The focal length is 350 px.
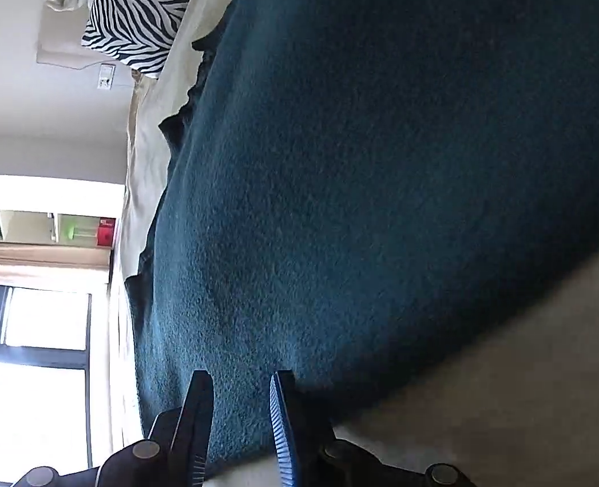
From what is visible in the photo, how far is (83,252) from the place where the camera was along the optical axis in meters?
2.254

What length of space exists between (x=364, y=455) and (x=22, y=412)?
8.647ft

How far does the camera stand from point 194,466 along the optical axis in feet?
0.233

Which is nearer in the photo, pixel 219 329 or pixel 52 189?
pixel 219 329

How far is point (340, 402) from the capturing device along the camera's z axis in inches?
3.92

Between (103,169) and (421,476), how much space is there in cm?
231.3

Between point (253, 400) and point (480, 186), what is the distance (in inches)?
4.77

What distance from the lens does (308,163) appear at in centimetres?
12.2

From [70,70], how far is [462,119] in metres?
2.269

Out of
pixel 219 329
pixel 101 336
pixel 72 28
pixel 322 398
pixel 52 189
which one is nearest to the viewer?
pixel 322 398

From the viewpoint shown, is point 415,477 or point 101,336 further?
point 101,336

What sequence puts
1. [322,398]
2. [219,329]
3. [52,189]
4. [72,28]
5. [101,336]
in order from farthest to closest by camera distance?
[101,336] → [52,189] → [72,28] → [219,329] → [322,398]

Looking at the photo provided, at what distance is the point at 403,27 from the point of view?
93 mm

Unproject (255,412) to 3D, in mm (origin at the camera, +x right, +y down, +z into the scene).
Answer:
(-17, 72, 138)

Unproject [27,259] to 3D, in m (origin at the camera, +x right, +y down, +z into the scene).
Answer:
(-1.952, 0.056, 2.001)

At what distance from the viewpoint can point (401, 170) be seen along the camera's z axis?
0.093 m

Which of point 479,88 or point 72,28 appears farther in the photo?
point 72,28

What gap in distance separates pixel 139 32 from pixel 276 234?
786mm

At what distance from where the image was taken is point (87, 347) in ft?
6.981

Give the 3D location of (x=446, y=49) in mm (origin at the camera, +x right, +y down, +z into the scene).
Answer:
(42, -54, 81)

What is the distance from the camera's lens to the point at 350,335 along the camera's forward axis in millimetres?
99

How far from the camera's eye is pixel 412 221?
0.291 feet

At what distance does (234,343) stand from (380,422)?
8.9 cm
